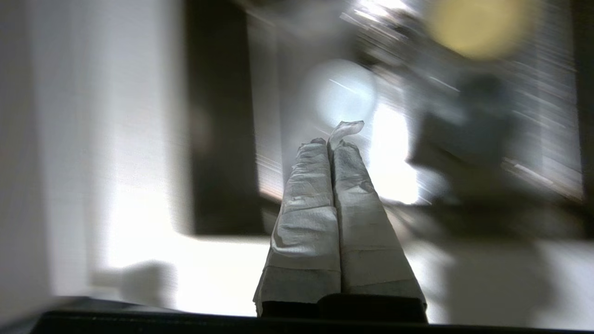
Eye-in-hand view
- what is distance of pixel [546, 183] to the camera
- 17.0 in
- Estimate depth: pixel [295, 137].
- 21.3 in
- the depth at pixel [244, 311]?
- 13.9 in
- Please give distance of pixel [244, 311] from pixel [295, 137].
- 11.8 in
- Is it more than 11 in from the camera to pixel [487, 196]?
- Yes
